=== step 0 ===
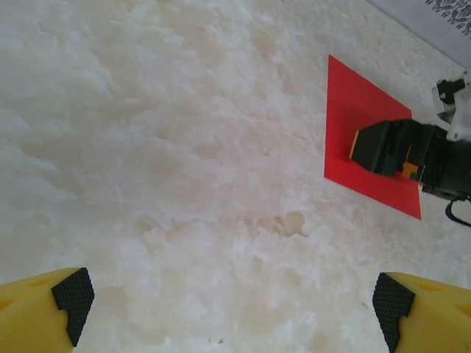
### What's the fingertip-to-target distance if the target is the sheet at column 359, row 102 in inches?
About 15.9 inches.

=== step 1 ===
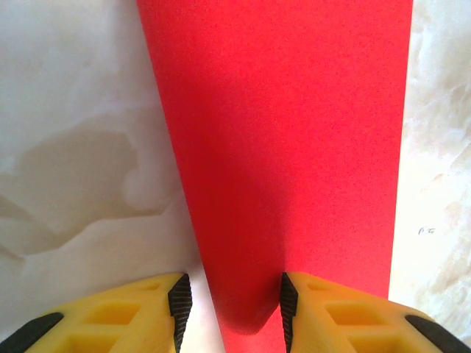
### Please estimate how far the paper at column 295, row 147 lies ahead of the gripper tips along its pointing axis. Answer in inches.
About 0.7 inches.

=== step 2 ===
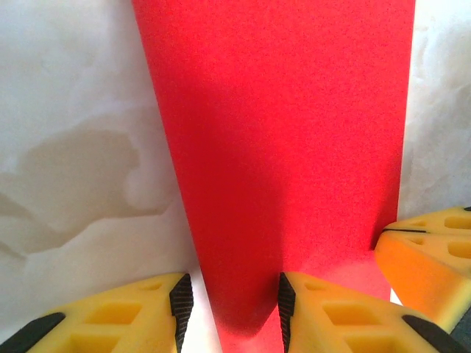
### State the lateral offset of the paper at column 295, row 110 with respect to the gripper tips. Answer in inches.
0.7 inches right.

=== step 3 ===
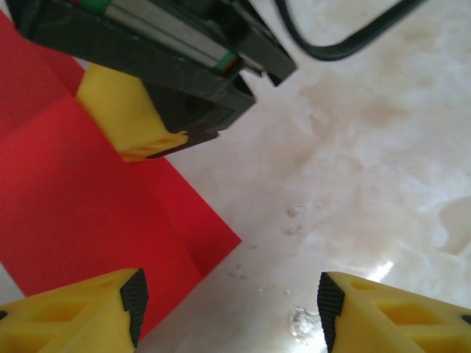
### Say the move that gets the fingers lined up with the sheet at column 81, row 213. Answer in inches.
2.6 inches left; 0.1 inches up.

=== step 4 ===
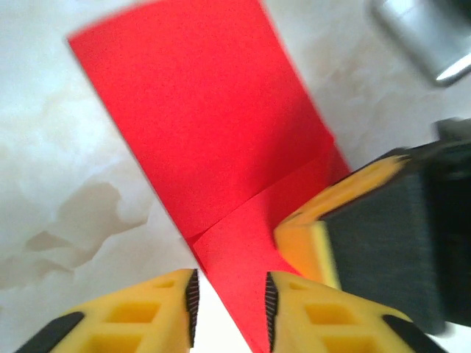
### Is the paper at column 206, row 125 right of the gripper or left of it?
Left.

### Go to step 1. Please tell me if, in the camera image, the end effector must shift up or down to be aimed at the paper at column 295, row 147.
Up.

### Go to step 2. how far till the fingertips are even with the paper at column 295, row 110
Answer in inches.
About 0.7 inches.

